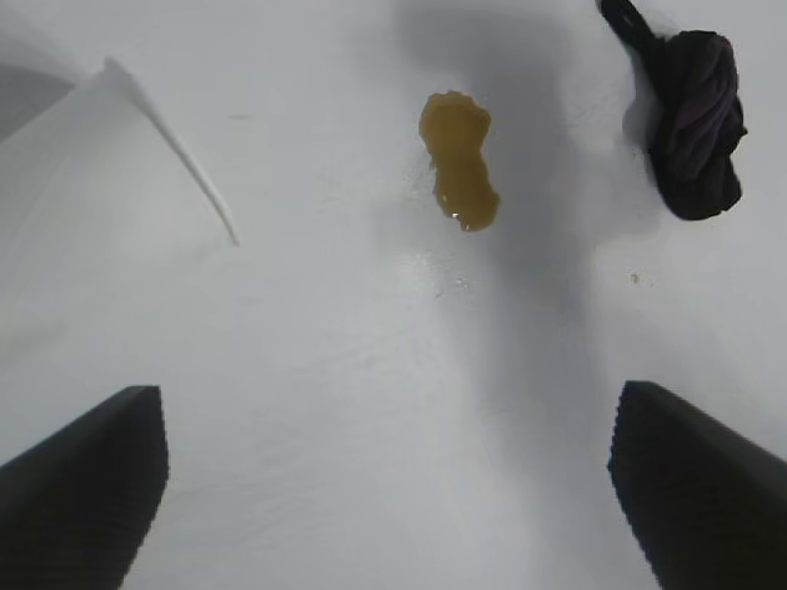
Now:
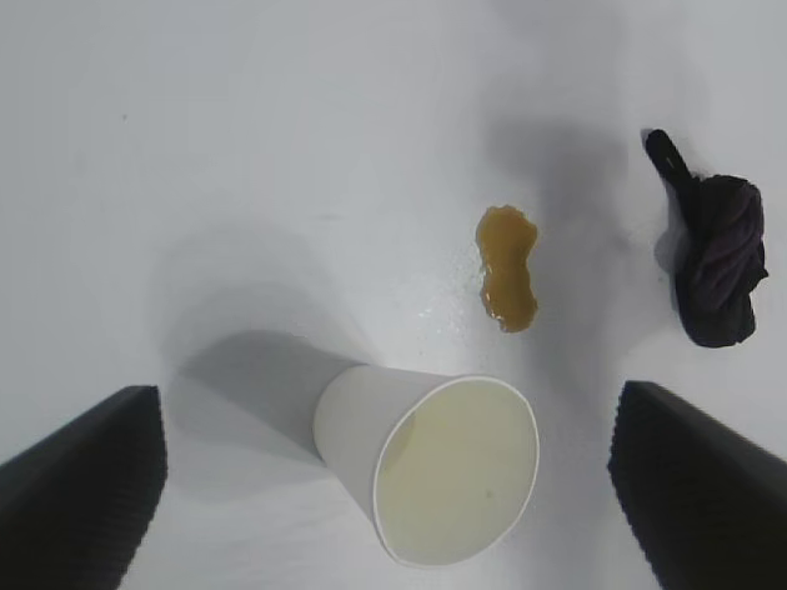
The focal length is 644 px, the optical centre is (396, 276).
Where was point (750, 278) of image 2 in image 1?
[728, 138]
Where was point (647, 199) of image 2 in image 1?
[609, 68]
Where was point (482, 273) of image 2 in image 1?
[433, 169]
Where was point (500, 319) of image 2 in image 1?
[458, 218]
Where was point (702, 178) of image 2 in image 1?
[667, 37]
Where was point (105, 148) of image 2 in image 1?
out of view
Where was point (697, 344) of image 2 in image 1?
[680, 218]
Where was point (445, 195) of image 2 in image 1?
[377, 87]
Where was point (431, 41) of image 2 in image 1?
out of view
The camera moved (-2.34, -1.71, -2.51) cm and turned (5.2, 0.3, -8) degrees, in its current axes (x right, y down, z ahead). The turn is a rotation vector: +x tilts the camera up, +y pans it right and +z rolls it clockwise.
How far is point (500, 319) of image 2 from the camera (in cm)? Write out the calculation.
Same point in image 1: (458, 218)
Lens distortion: small
Corrected for the turn = (458, 218) rotated by (-5.2, -0.3, 8) degrees = (458, 285)
Shift in x = 458 - 500 = -42 px
Pixels from centre = 458 - 396 = 62 px
Depth = (focal length * move right - pixels from centre * move ahead) / shift = (644 * (-2.34) - 62 * (-2.51)) / (-42) = (-1506.96 - (-155.62)) / (-42) = -1351.34 / (-42) = 32.2 cm
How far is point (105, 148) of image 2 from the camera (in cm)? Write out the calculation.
Same point in image 1: out of view, so can't triangulate
Estimated depth ~ 23.4 cm
